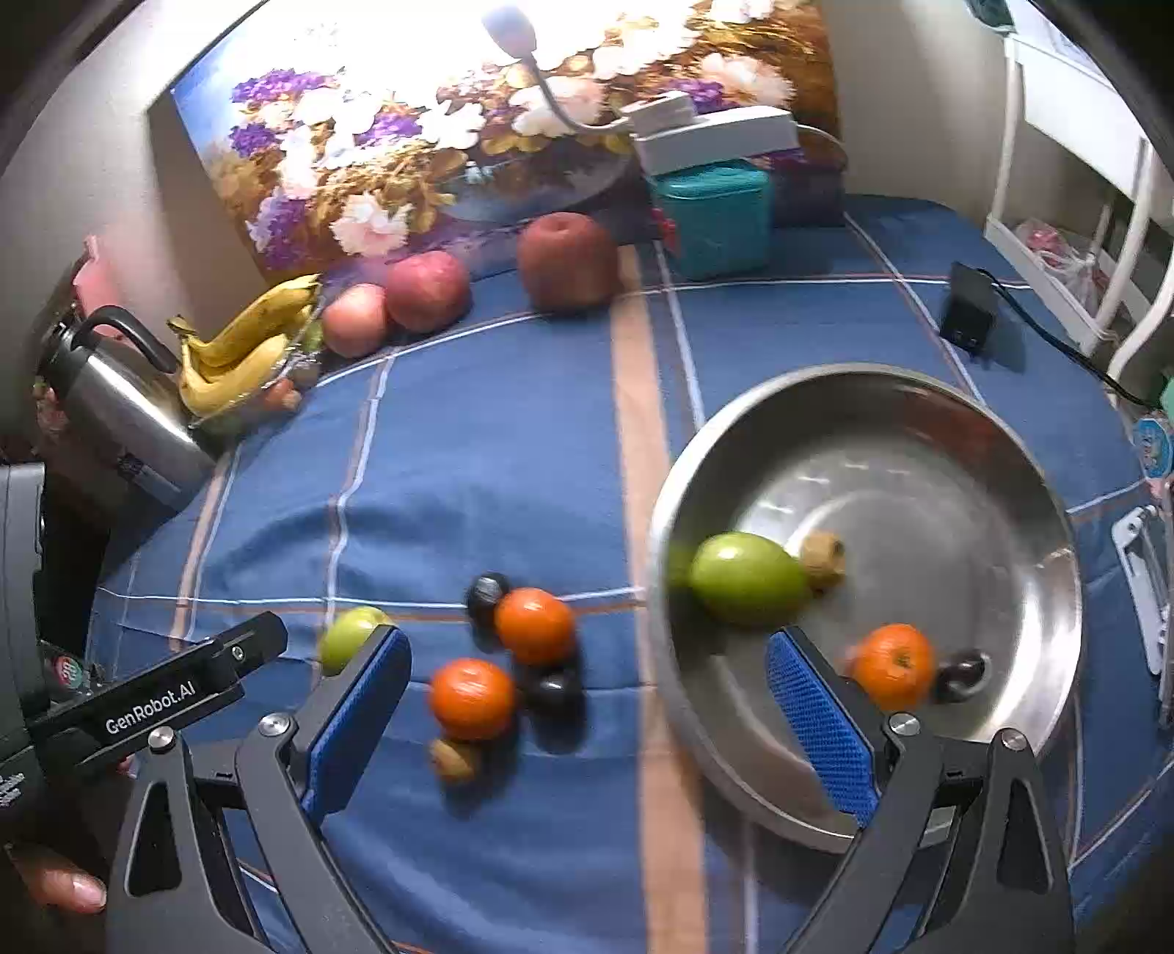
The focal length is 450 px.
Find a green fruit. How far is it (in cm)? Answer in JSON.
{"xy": [748, 581], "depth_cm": 17.1}
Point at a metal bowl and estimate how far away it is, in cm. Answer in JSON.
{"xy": [952, 525], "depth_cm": 18.1}
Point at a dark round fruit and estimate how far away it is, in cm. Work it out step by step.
Location: (486, 591)
Edges: (473, 622), (497, 573)
Size in the image = √((497 - 473)² + (622 - 573)²) = 55 px
Real size ≈ 2.8 cm
Depth = focal length × real size / size in the image = 450 × 2.8 / 55 = 22.9 cm
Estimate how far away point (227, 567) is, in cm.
29.5
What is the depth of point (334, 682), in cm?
8.1
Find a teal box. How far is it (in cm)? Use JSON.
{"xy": [715, 207], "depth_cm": 25.2}
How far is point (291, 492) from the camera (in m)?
0.313
